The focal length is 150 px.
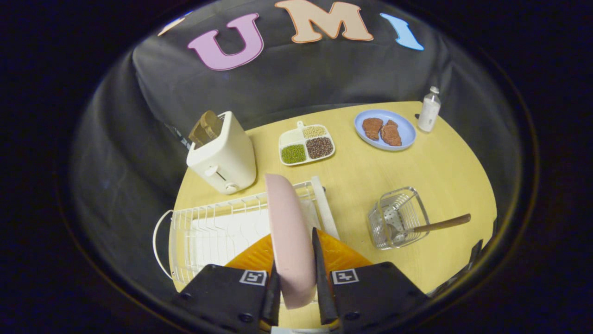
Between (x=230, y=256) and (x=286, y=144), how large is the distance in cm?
40.9

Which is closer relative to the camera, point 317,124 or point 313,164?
point 313,164

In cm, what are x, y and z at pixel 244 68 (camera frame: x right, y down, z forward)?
(-22.7, -49.0, 44.9)

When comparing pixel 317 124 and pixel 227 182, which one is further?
pixel 317 124

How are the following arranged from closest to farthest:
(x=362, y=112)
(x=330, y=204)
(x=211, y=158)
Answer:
(x=211, y=158)
(x=330, y=204)
(x=362, y=112)

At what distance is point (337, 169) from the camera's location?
39.2cm

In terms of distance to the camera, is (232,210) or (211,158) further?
(232,210)

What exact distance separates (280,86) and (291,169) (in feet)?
1.462

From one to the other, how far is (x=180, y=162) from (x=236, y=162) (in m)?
0.558

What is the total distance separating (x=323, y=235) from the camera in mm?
123

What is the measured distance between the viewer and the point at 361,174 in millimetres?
366

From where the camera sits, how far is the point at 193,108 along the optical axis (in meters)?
0.535

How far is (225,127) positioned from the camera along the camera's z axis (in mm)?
343

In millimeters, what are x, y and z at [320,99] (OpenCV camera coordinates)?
(97, -398, 635)

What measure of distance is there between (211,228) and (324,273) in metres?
0.399

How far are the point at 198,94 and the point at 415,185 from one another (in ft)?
2.934

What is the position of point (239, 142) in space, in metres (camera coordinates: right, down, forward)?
(-0.166, -0.096, 0.382)

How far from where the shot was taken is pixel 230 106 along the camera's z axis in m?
0.600

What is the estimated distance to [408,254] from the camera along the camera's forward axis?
21.3 centimetres

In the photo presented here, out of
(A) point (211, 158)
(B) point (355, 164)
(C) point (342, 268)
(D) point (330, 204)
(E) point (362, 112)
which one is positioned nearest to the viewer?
(C) point (342, 268)

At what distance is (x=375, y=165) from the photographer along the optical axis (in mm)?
372

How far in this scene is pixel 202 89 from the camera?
47.0cm

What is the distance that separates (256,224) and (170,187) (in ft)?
1.927
